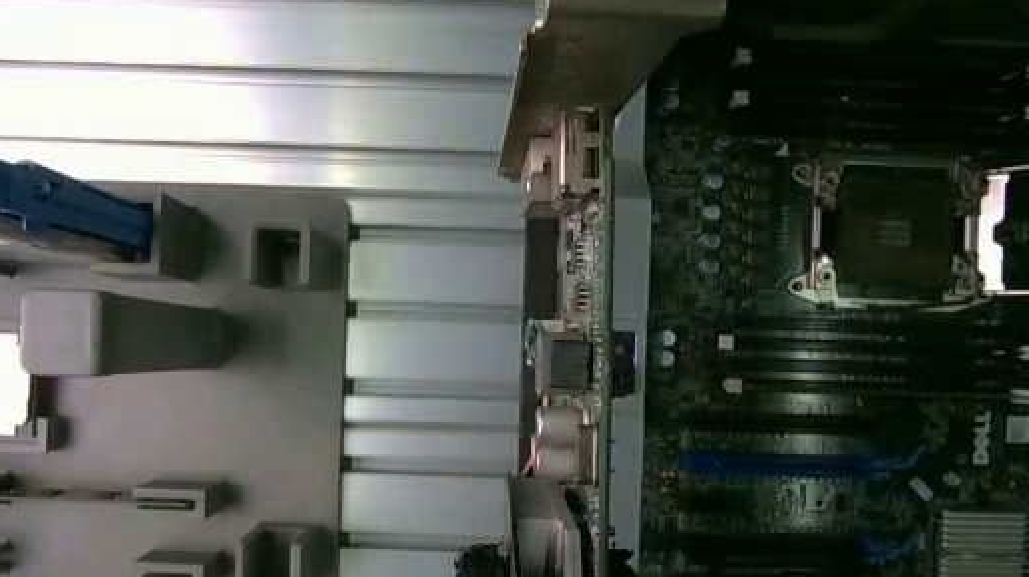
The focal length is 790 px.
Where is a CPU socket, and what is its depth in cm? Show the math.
Position in the image: (894, 221)
Edges: (810, 231), (975, 236)
Span in pixels = √((975 − 810)² + (236 − 231)²) = 165 px
Physical span ≈ 8.1 cm
Distance from the camera = focal length × physical span ÷ span in pixels = 790 × 8.1 ÷ 165 = 38.8 cm
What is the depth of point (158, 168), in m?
0.40
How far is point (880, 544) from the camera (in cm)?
38.1
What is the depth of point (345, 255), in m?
0.40
